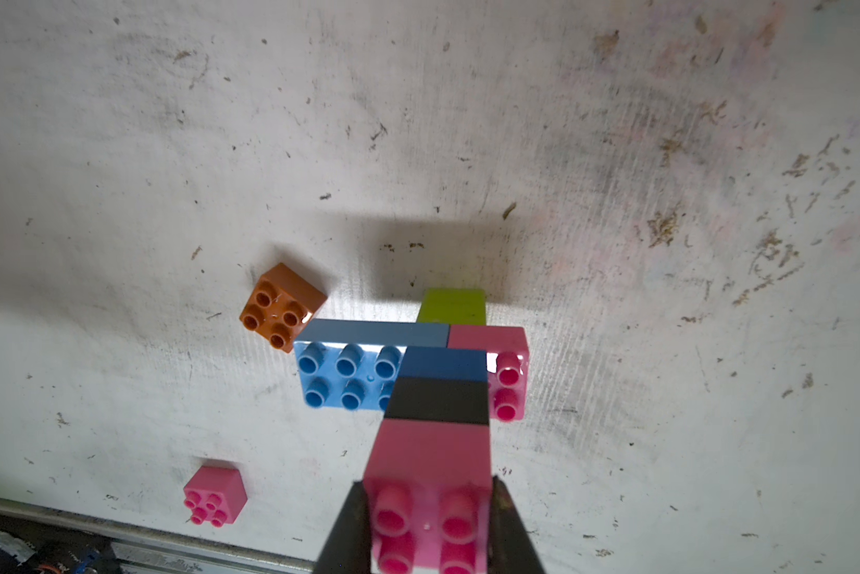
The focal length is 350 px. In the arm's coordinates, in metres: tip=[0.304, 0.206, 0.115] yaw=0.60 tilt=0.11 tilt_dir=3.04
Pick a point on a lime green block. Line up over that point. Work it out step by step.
Lime green block: at (453, 306)
Going straight down, the gripper lands at: (431, 504)
Error right in the picture ≈ 0.003 m
Error up in the picture ≈ 0.016 m
Picture right, in the arm's axes = (cos(yaw), sin(yaw)) = (cos(0.60), sin(0.60)) = (0.825, 0.565)
Picture up, in the arm's axes = (-sin(yaw), cos(yaw)) = (-0.565, 0.825)
Move = error right * picture right + error up * picture up = 0.003 * (0.825, 0.565) + 0.016 * (-0.565, 0.825) = (-0.007, 0.015) m
New position = tip + move = (0.304, 0.206) + (-0.007, 0.015) = (0.297, 0.221) m
Length of the move = sqrt((-0.007)^2 + 0.015^2) = 0.017 m
Lined up before the move (within 0.02 m)? 0.017 < 0.02, so yes
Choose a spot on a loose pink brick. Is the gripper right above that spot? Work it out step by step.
Loose pink brick: at (214, 496)
Going straight down, the gripper lands at: (431, 504)
Error right in the picture ≈ -0.160 m
Error up in the picture ≈ -0.124 m (as if seen from straight overhead; perspective puts the point's pixel above the landing spot)
Picture right, in the arm's axes = (cos(yaw), sin(yaw)) = (cos(0.60), sin(0.60)) = (0.825, 0.565)
Picture up, in the arm's axes = (-sin(yaw), cos(yaw)) = (-0.565, 0.825)
Move = error right * picture right + error up * picture up = -0.160 * (0.825, 0.565) + (-0.124) * (-0.565, 0.825) = (-0.062, -0.193) m
New position = tip + move = (0.304, 0.206) + (-0.062, -0.193) = (0.242, 0.013) m
Length of the move = sqrt((-0.062)^2 + (-0.193)^2) = 0.203 m
Lined up (within 0.02 m)? 0.203 >= 0.02, so no
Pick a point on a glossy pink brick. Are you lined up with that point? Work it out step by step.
Glossy pink brick: at (426, 449)
Going straight down, the gripper lands at: (431, 504)
Error right in the picture ≈ -0.001 m
Error up in the picture ≈ 0.016 m
Picture right, in the arm's axes = (cos(yaw), sin(yaw)) = (cos(0.60), sin(0.60)) = (0.825, 0.565)
Picture up, in the arm's axes = (-sin(yaw), cos(yaw)) = (-0.565, 0.825)
Move = error right * picture right + error up * picture up = -0.001 * (0.825, 0.565) + 0.016 * (-0.565, 0.825) = (-0.010, 0.013) m
New position = tip + move = (0.304, 0.206) + (-0.010, 0.013) = (0.294, 0.219) m
Length of the move = sqrt((-0.010)^2 + 0.013^2) = 0.016 m
Lined up (within 0.02 m)? 0.016 < 0.02, so yes
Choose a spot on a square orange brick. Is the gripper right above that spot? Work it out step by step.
Square orange brick: at (281, 309)
Going straight down, the gripper lands at: (431, 504)
Error right in the picture ≈ -0.086 m
Error up in the picture ≈ 0.012 m
Picture right, in the arm's axes = (cos(yaw), sin(yaw)) = (cos(0.60), sin(0.60)) = (0.825, 0.565)
Picture up, in the arm's axes = (-sin(yaw), cos(yaw)) = (-0.565, 0.825)
Move = error right * picture right + error up * picture up = -0.086 * (0.825, 0.565) + 0.012 * (-0.565, 0.825) = (-0.078, -0.039) m
New position = tip + move = (0.304, 0.206) + (-0.078, -0.039) = (0.226, 0.167) m
Length of the move = sqrt((-0.078)^2 + (-0.039)^2) = 0.087 m
Lined up (within 0.02 m)? 0.087 >= 0.02, so no
